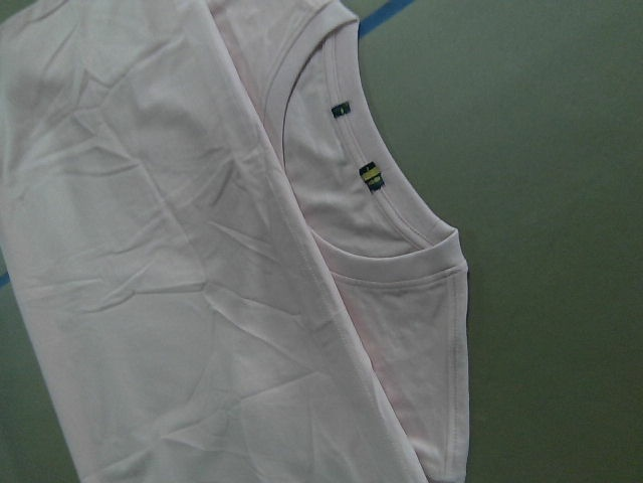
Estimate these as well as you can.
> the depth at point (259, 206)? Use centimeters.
The depth is 32.9 centimeters.
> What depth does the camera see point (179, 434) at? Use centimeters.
Roughly 35.9 centimeters.
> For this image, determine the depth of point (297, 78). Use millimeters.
320 millimeters.
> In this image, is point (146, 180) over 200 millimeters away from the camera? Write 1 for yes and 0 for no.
1
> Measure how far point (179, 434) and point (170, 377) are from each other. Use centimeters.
Just about 4.3 centimeters.
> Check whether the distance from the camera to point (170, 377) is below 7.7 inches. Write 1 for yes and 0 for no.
0
